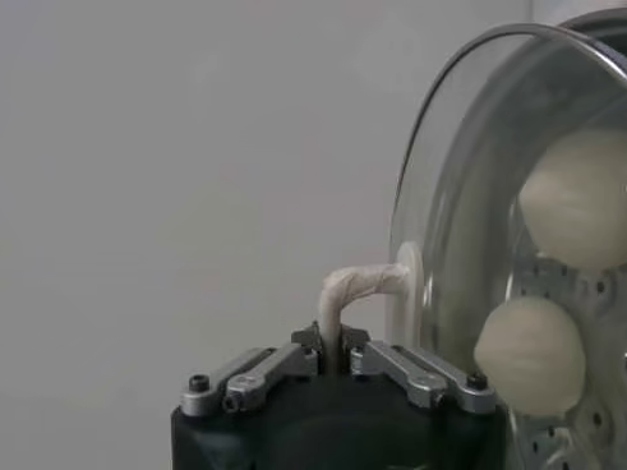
Which sits further from the lens, the surface at (17, 243) or the surface at (485, 332)?
1) the surface at (485, 332)
2) the surface at (17, 243)
2)
Estimate depth: the surface at (256, 313).
1) 30.4 cm
2) 55.0 cm
2)
What is the true 3D distance from the surface at (256, 313) to the surface at (485, 332)?
1) 49.3 cm
2) 33.8 cm
2)
